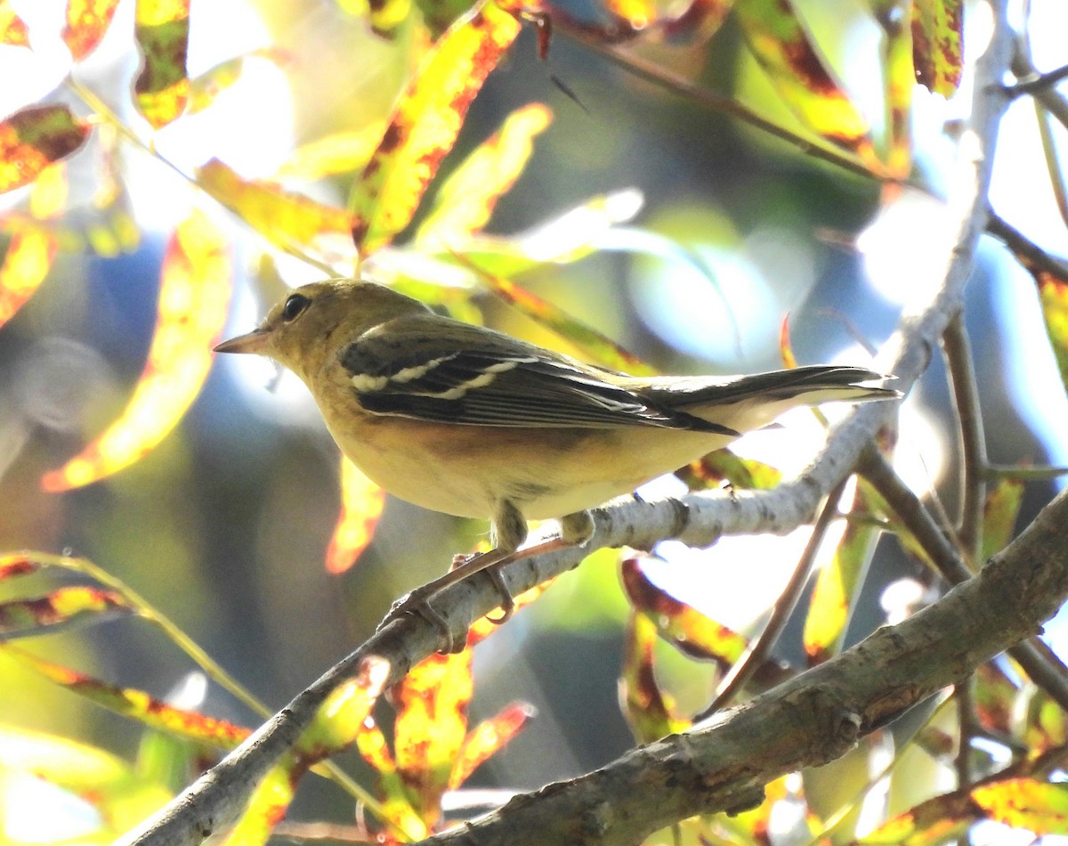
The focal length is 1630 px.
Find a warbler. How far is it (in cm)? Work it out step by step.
Pixel: (508, 412)
Endpoints: (214, 348), (893, 396)
Size in the image = √((893 − 214)² + (396 − 348)²) = 681 px
Actual size ≈ 13.0 cm
Distance = focal length × actual size ÷ size in the image = 1630 × 13.0 ÷ 681 = 31.1 cm
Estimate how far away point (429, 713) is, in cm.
25.6
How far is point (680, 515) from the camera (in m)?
0.285
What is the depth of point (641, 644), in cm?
27.7
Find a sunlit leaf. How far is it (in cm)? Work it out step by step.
Pixel: (166, 354)
Endpoints: (90, 483), (222, 235)
Size in the image = √((222 − 90)² + (483 − 235)²) = 281 px
Actual size ≈ 4.8 cm
Distance = focal length × actual size ÷ size in the image = 1630 × 4.8 ÷ 281 = 27.8 cm
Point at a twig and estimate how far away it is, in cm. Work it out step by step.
Pixel: (967, 434)
Endpoints: (959, 312), (976, 560)
Size in the image = √((976 − 959)² + (560 − 312)²) = 249 px
Actual size ≈ 4.6 cm
Distance = focal length × actual size ÷ size in the image = 1630 × 4.6 ÷ 249 = 30.1 cm
